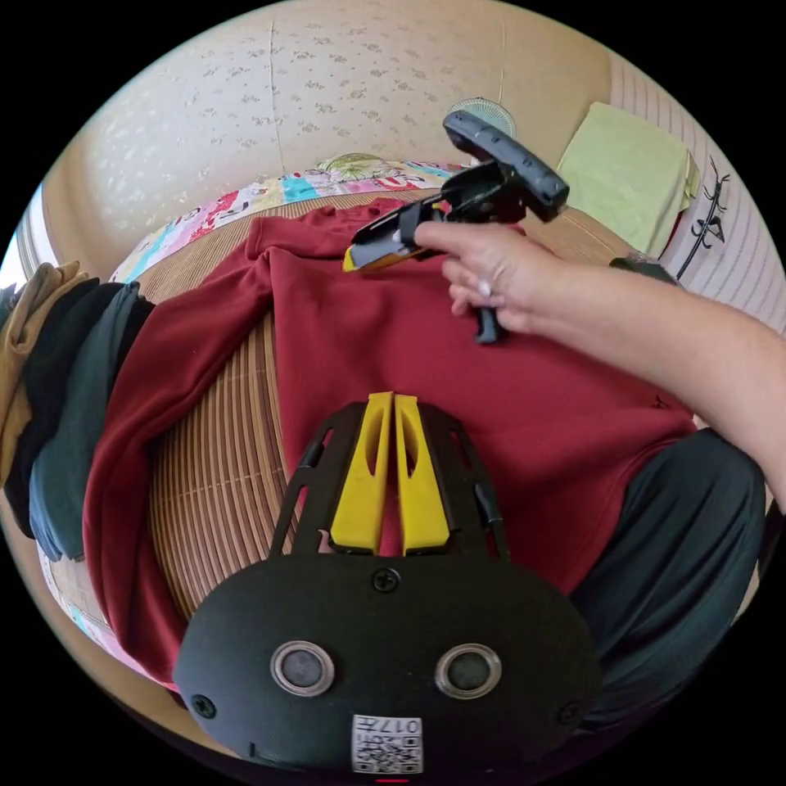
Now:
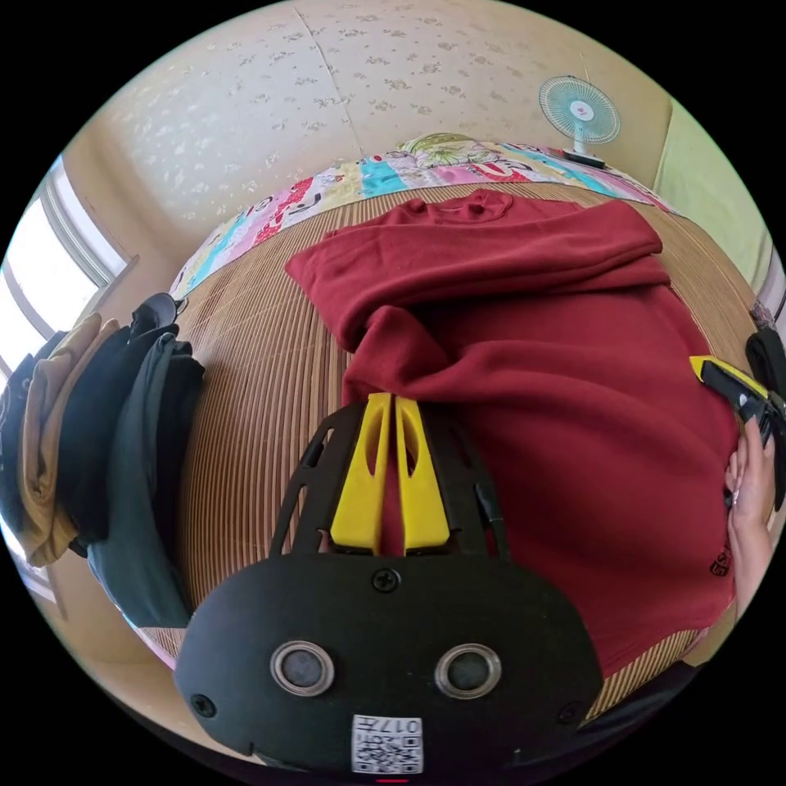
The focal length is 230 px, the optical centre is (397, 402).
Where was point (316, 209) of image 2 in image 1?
[245, 212]
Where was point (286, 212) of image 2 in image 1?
[217, 217]
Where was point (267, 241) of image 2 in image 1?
[202, 238]
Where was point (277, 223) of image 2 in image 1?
[209, 225]
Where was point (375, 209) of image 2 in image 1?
[295, 211]
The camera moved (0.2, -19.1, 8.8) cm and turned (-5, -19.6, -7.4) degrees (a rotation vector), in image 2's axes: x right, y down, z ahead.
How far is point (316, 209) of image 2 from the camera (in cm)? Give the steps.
In image 1: (245, 212)
Lens distortion: too large to triangulate
Estimated depth ≈ 53.9 cm
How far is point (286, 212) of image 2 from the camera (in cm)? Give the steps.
In image 1: (217, 217)
Lens distortion: too large to triangulate
Estimated depth ≈ 63.0 cm
